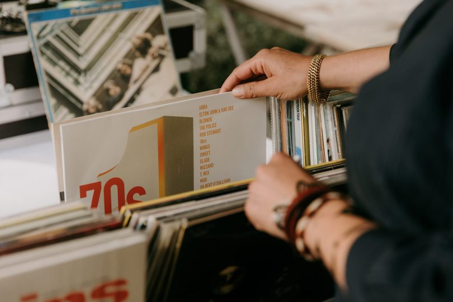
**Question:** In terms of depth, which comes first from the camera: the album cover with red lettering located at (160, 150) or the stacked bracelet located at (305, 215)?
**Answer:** stacked bracelet

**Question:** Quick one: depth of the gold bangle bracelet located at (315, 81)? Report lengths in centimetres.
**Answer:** 111.3

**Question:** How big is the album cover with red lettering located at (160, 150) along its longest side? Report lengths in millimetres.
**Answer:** 302

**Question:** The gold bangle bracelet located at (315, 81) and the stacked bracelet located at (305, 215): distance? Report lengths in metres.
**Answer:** 0.327

